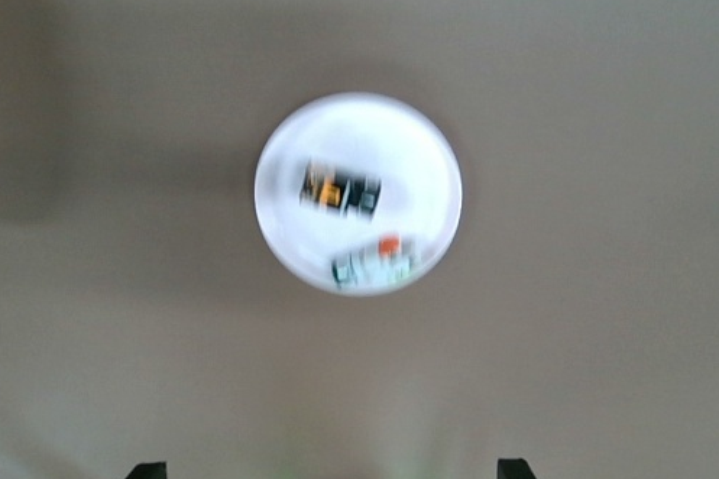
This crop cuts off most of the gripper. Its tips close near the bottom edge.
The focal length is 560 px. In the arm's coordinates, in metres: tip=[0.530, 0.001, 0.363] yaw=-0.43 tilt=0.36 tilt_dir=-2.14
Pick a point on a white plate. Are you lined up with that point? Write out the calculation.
White plate: at (358, 133)
Where the gripper would land: (374, 144)
Offset right in the picture: about -0.013 m
Offset up in the picture: about 0.009 m
Picture right, in the arm's axes = (cos(yaw), sin(yaw)) = (cos(-0.43), sin(-0.43)) = (0.909, -0.417)
Picture up, in the arm's axes = (-sin(yaw), cos(yaw)) = (0.417, 0.909)
Move = offset right * picture right + offset up * picture up = -0.013 * (0.909, -0.417) + 0.009 * (0.417, 0.909) = (-0.008, 0.014) m
New position = tip + move = (0.530, 0.001) + (-0.008, 0.014) = (0.522, 0.015) m
Length of the move = sqrt((-0.008)^2 + 0.014^2) = 0.016 m
Lined up (within 0.02 m)? 0.016 < 0.02, so yes
